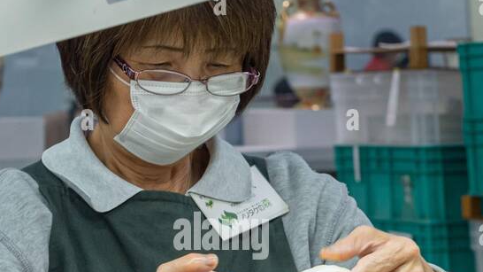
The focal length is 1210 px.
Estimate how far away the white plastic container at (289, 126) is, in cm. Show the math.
Opposite edges: (242, 128), (334, 128)
True size ≈ 34.6 cm
Apparent size = 334 − 242 = 92 px
Depth = focal length × true size / apparent size = 1210 × 34.6 / 92 = 455.1 cm
